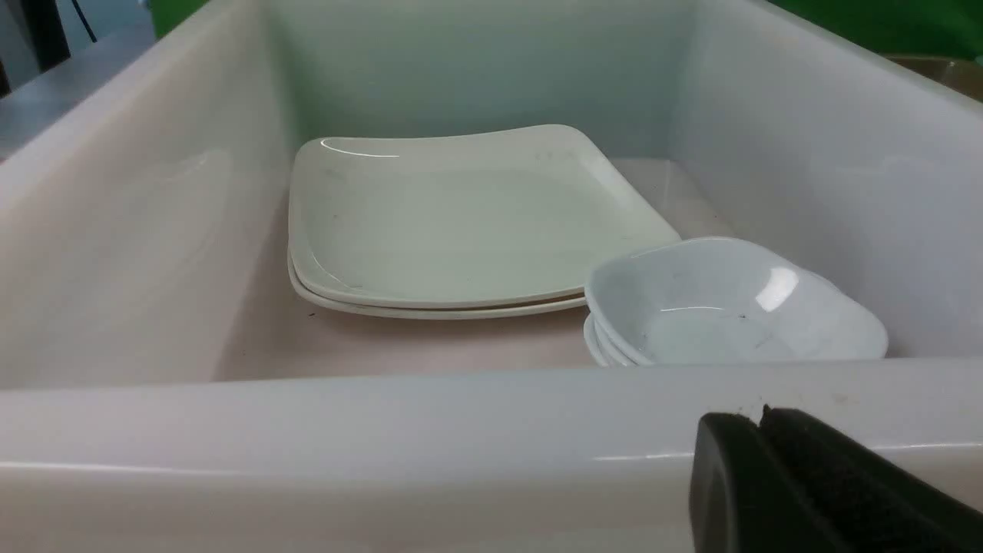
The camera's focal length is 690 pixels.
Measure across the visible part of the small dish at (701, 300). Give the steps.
True size ≈ 12.3 cm
Edge pixels: (588, 304), (847, 296)
Size in pixels = √((847 − 588)² + (304 − 296)²) = 259 px
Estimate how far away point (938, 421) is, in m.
0.140
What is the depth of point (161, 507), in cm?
13.5
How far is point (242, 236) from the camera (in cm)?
40.7
